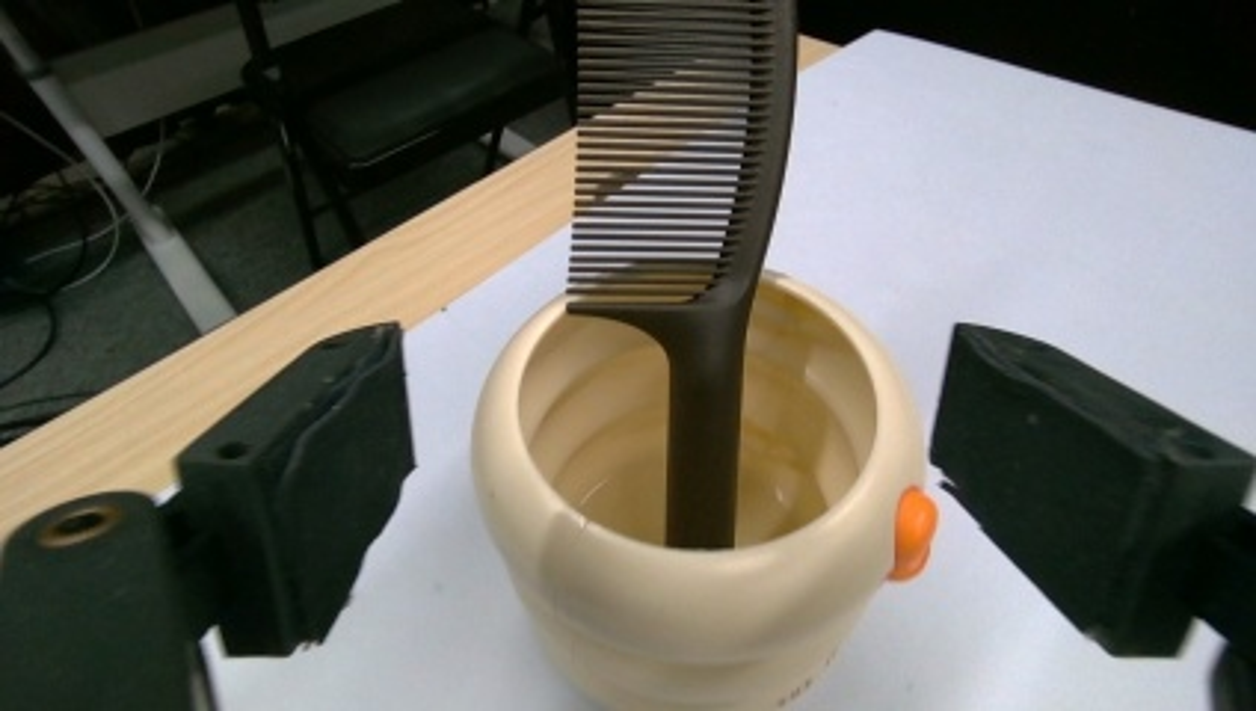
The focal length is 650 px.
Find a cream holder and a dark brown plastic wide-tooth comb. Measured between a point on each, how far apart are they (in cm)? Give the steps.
Cream holder: at (676, 629), depth ≈ 12.2 cm
Dark brown plastic wide-tooth comb: at (685, 226), depth ≈ 14.0 cm
Offset across the image ≈ 8.0 cm
Depth offset = 14.0 − 12.2 = 1.8 cm
Straight-line distance = √(offset across the image² + depth offset²) = √(8.0² + 1.8²) = 8.2 cm
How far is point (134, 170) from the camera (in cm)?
143.6
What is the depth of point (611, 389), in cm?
19.2
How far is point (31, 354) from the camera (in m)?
1.18
